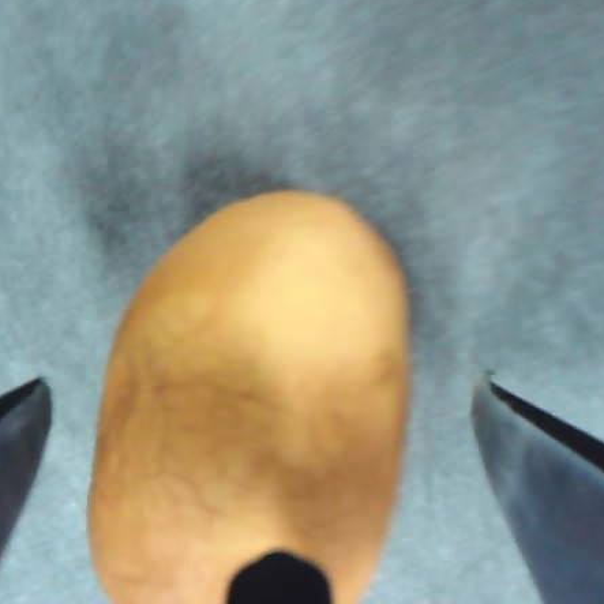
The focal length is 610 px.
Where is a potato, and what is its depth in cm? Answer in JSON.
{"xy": [254, 387], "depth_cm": 9.5}
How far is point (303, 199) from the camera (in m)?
0.118
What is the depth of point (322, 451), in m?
0.095
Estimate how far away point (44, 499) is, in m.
0.176
